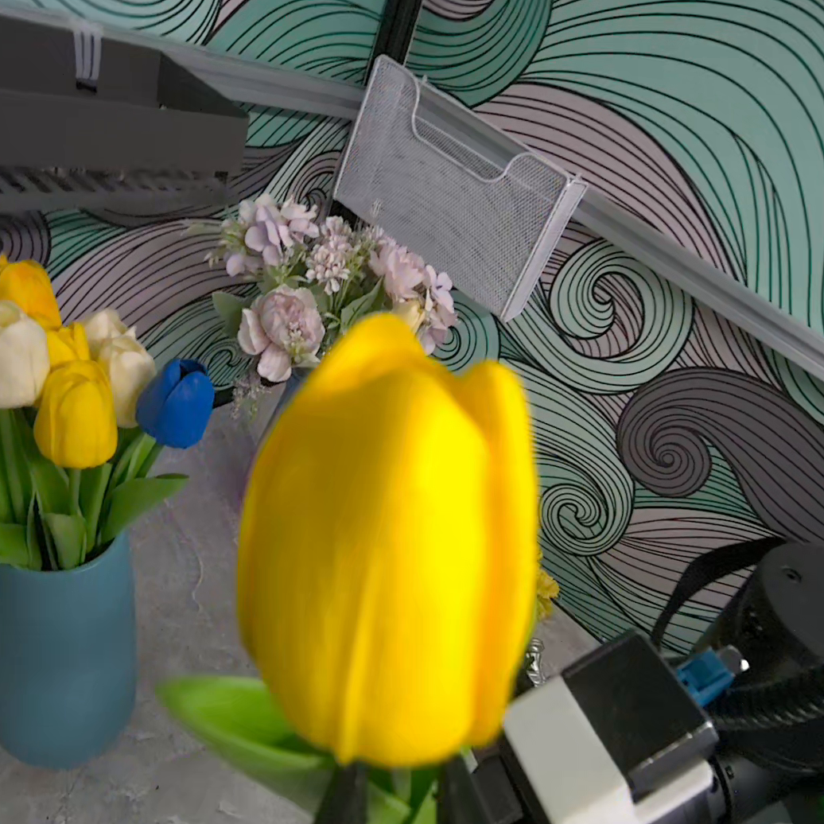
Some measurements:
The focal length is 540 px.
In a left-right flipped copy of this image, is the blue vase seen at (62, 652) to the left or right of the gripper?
right
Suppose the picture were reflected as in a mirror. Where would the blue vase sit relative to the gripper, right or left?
right
